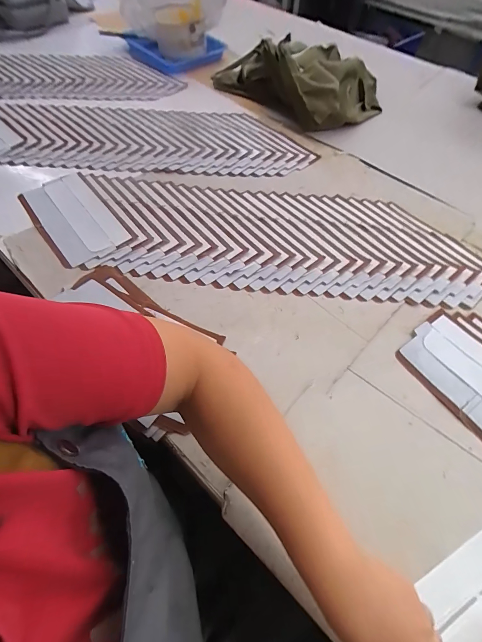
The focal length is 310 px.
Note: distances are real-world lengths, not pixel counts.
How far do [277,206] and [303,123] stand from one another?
0.32 m

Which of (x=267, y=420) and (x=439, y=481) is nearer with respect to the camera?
(x=267, y=420)

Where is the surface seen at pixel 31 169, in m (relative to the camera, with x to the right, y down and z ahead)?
(-0.433, -0.313, 0.643)

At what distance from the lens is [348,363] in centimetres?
44.0

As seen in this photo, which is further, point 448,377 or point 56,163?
point 56,163

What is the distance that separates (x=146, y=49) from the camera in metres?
0.96

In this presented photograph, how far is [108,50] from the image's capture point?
89.3 centimetres

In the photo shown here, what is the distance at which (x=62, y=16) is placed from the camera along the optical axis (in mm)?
1119

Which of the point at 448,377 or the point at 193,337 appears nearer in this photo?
the point at 193,337

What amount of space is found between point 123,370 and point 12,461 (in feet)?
0.25

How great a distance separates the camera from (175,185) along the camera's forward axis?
0.64 metres

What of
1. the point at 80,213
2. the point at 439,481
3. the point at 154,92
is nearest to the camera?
the point at 439,481

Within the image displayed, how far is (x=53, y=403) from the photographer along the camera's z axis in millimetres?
187

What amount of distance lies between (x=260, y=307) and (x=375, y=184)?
0.39 meters

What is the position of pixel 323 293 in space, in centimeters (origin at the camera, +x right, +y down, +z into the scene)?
(13.5, -4.5, 50.9)

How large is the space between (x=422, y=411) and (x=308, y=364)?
0.16 m

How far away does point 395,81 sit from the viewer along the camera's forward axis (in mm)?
856

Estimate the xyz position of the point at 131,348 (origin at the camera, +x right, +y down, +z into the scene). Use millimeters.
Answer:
(-78, 19, 222)

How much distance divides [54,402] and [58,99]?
96.1 centimetres

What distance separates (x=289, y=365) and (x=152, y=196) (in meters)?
0.43

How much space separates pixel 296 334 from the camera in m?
0.47

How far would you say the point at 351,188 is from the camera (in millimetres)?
638

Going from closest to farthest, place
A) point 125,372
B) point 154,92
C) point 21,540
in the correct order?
point 21,540 < point 125,372 < point 154,92
